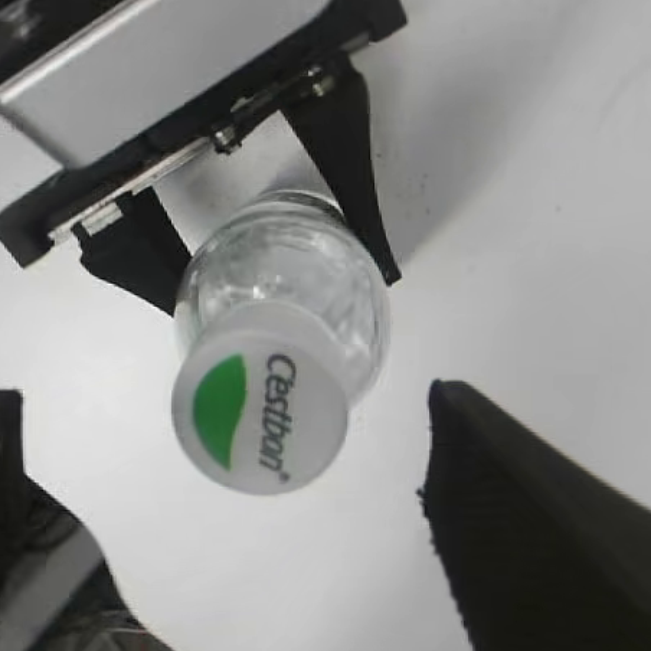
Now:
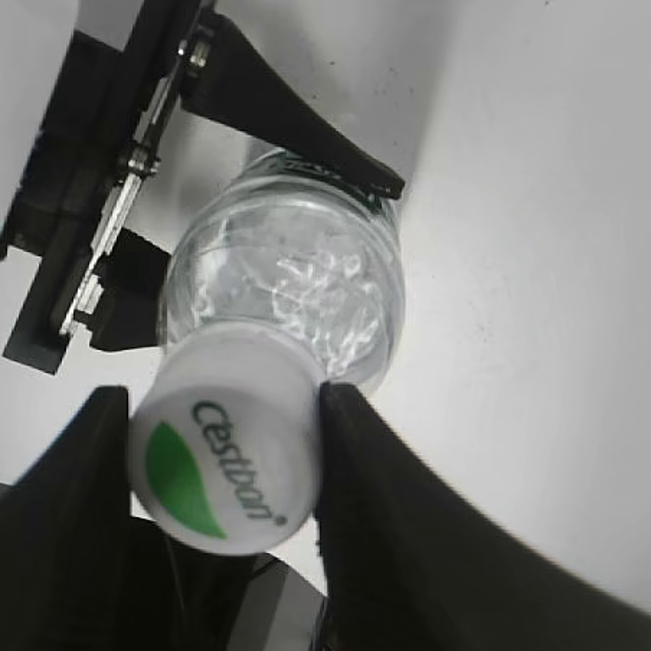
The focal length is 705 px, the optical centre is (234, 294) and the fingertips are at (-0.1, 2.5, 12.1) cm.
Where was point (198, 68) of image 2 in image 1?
[314, 94]
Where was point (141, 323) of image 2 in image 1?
[143, 267]
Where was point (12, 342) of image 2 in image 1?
[3, 217]
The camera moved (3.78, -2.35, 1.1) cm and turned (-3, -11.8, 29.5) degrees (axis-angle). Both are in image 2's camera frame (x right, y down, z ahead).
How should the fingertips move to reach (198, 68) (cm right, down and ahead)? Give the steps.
Same point in image 1: (314, 94)
Lens distortion: small
Corrected for the turn = (314, 94) rotated by (3, 11.8, -29.5) degrees = (336, -3)
Shift in x = 336 − 198 = 138 px
Pixels from centre = 336 − 234 = 102 px
Depth = (focal length × move right − pixels from centre × move ahead) ÷ shift = (705 × 3.78 − 102 × 1.1) ÷ 138 = (2664.9 − 112.2) ÷ 138 = 2552.7 ÷ 138 = 18.5 cm
Right of the camera = (x − centre x) × depth ÷ focal length = (198 − 234) × 18.5 ÷ 705 = -0.9 cm
Down from the camera = (y − centre y) × depth ÷ focal length = (68 − 294) × 18.5 ÷ 705 = -5.9 cm
Offset = (right, down, depth) − fingertips = (-0.9, -5.9, 18.5) − (-0.1, 2.5, 12.1) = (-0.8, -8.4, 6.4) cm
Would the fingertips close on that exact spot? no
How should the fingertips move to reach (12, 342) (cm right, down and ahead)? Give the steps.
Same point in image 1: (3, 217)
Lens distortion: small
Corrected for the turn = (3, 217) rotated by (3, 11.8, -29.5) degrees = (133, 268)
Shift in x = 133 − 12 = 121 px
Pixels from centre = 133 − 234 = -101 px
Depth = (focal length × move right − pixels from centre × move ahead) ÷ shift = (705 × 3.78 − (-101) × 1.1) ÷ 121 = (2664.9 − (-111.1)) ÷ 121 = 2776 ÷ 121 = 22.9 cm
Right of the camera = (x − centre x) × depth ÷ focal length = (12 − 234) × 22.9 ÷ 705 = -7.2 cm
Down from the camera = (y − centre y) × depth ÷ focal length = (342 − 294) × 22.9 ÷ 705 = 1.6 cm
Offset = (right, down, depth) − fingertips = (-7.2, 1.6, 22.9) − (-0.1, 2.5, 12.1) = (-7.1, -0.9, 10.8) cm
Would the fingertips close on that exact spot? no
